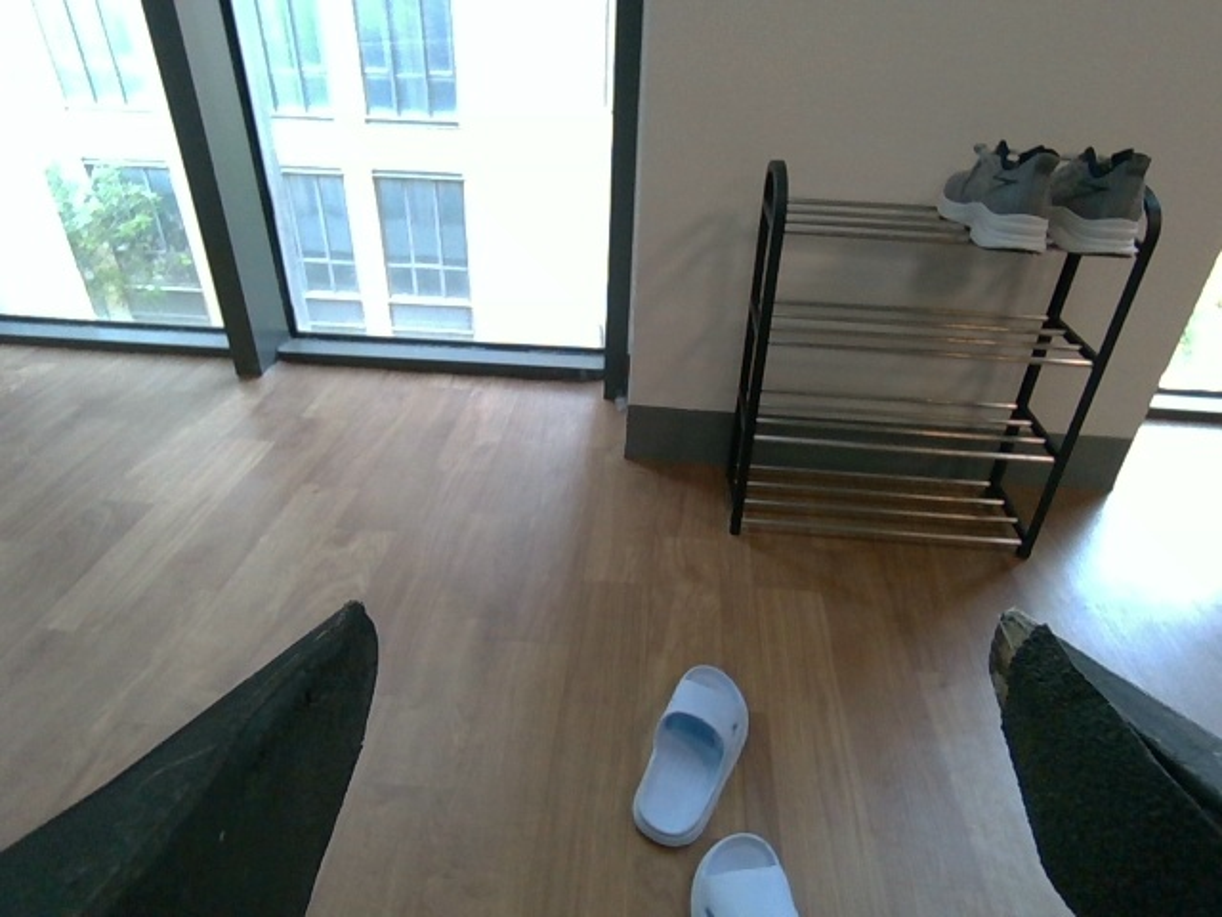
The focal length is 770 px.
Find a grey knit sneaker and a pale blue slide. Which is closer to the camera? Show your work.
Grey knit sneaker: pixel (999, 199), depth: about 86.6 cm
Pale blue slide: pixel (701, 726), depth: about 77.3 cm
Comparison: 77.3 < 86.6
Closer: pale blue slide
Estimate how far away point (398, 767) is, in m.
0.773
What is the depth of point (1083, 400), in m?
0.998
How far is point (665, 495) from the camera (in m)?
1.200
